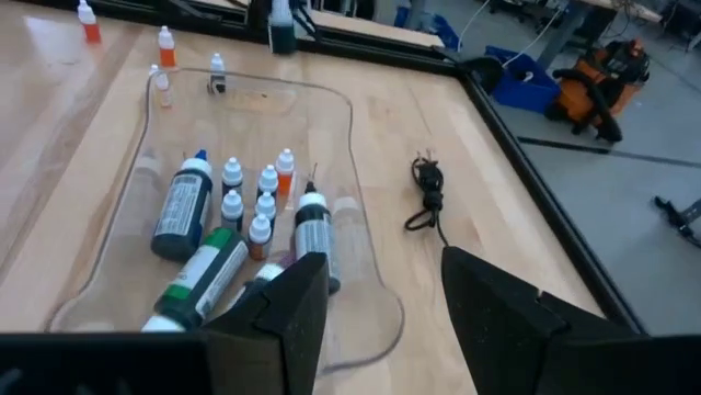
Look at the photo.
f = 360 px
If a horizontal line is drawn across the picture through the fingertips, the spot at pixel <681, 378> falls below it.
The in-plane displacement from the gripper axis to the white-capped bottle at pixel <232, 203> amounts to 112 mm left and 52 mm down.
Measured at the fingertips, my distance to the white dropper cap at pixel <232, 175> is 239 mm.
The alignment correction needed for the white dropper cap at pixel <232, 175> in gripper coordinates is 116 mm left and 33 mm down.
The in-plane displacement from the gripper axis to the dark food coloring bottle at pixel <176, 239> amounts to 143 mm left and 65 mm down.
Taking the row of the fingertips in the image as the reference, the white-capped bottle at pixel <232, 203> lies above it.
